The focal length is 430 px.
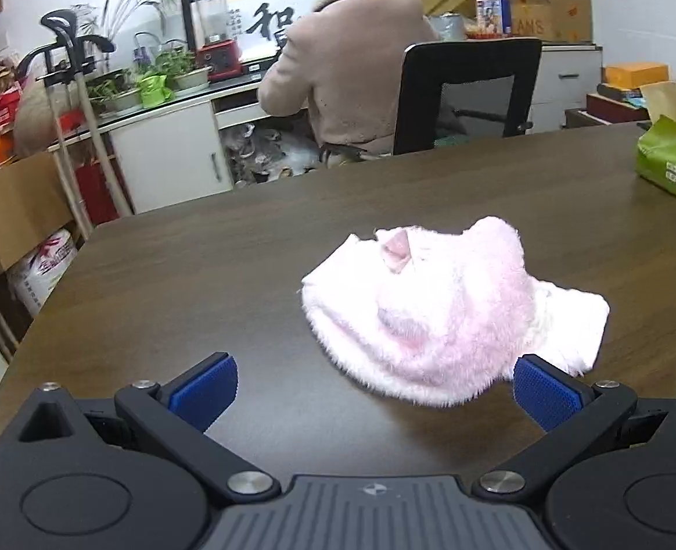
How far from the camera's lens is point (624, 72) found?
1.165 m

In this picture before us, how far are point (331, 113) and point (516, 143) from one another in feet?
2.104

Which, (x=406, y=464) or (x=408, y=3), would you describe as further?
(x=408, y=3)

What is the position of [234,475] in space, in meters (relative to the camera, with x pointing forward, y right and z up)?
(0.068, -0.018, -0.034)

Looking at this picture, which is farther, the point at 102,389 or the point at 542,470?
the point at 102,389

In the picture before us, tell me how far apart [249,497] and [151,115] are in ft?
5.425

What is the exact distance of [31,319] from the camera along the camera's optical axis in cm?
147.3

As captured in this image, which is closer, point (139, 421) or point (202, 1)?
point (139, 421)

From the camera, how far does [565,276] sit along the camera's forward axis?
33.5cm

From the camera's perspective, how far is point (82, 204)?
1496 millimetres

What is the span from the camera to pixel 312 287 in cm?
35.9

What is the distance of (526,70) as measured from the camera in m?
0.960

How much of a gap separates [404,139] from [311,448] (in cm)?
83.2

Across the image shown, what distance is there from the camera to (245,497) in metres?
0.062

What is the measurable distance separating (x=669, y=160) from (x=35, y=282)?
1.830 m

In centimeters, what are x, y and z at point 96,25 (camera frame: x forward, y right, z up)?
(150.2, -113.0, 109.4)

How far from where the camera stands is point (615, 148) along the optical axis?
22.27 inches

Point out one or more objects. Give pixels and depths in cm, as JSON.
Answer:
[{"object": "pink towel", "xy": [435, 312], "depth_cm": 24.3}]
